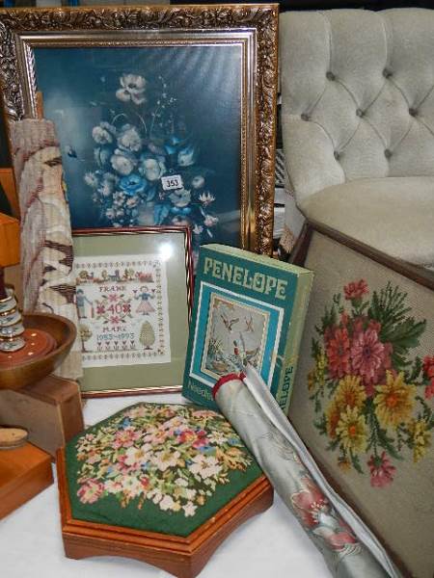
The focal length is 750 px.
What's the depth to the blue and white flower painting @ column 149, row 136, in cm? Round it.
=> Close to 149 centimeters.
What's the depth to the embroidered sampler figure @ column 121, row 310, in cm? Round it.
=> Close to 148 centimeters.
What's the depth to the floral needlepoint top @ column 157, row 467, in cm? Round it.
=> Close to 117 centimeters.
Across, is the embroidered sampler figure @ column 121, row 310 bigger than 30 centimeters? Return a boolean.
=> false
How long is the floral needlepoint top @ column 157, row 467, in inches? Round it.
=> close to 12 inches
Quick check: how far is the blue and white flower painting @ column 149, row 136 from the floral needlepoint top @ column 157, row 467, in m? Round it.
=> 0.67 meters or so.
